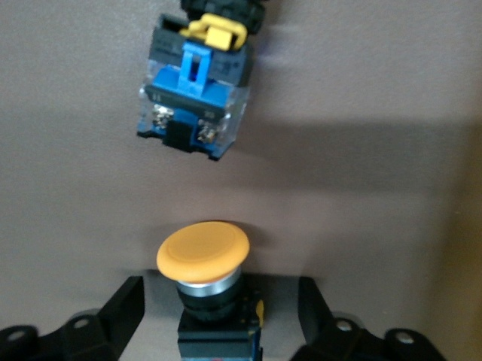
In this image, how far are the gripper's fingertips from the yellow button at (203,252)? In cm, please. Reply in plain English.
Right now, the yellow button at (203,252) is 5.6 cm from the gripper tips.
